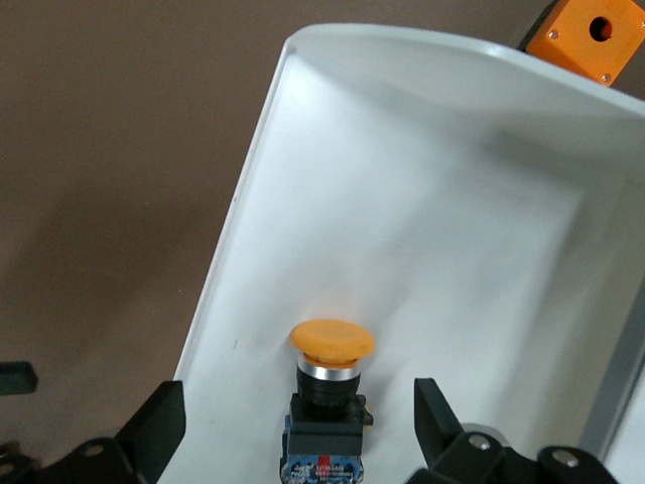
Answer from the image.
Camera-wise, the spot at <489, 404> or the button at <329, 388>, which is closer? The button at <329, 388> is in front.
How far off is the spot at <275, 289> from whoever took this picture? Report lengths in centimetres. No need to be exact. Approximately 19 cm.
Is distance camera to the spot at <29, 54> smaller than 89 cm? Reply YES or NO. YES
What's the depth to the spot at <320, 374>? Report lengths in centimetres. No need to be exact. Maybe 17 cm.
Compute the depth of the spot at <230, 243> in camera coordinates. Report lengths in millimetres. The spot at <230, 243> sits about 186 mm away.
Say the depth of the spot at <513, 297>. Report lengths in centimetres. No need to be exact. Looks like 20 cm.
